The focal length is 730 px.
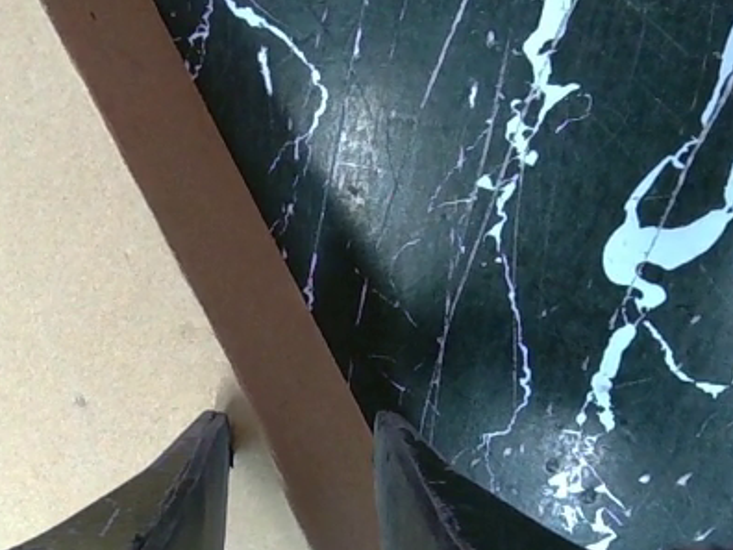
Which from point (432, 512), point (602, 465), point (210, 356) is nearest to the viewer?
point (432, 512)

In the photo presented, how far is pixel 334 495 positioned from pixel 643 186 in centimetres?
9.5

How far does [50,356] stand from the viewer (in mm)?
160

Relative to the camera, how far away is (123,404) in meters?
0.156

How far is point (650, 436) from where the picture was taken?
0.553ft

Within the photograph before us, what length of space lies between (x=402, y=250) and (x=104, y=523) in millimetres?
110

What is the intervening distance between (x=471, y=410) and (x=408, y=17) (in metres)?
0.094

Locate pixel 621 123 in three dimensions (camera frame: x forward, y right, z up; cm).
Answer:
(15.9, 5.3, 3.1)

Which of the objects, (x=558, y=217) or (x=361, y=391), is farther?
(x=361, y=391)

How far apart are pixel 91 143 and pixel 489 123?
8.6 centimetres

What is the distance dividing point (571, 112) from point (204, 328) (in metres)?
0.090

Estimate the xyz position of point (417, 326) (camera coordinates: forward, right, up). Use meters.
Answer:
(0.182, 0.012, -0.013)

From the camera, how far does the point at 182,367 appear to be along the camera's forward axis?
0.490 feet

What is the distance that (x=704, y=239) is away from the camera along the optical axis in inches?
6.20

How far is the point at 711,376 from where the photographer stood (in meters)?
0.162

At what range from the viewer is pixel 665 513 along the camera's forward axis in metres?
0.171

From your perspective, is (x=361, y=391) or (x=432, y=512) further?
(x=361, y=391)

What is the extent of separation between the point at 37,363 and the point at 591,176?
0.431 feet

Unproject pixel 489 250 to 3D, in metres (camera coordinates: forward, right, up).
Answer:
(0.173, 0.028, 0.005)

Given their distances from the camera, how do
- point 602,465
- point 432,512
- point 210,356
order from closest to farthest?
1. point 432,512
2. point 210,356
3. point 602,465

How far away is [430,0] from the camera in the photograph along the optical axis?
0.167m

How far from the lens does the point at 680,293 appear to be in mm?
161

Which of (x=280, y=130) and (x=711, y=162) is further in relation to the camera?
(x=280, y=130)
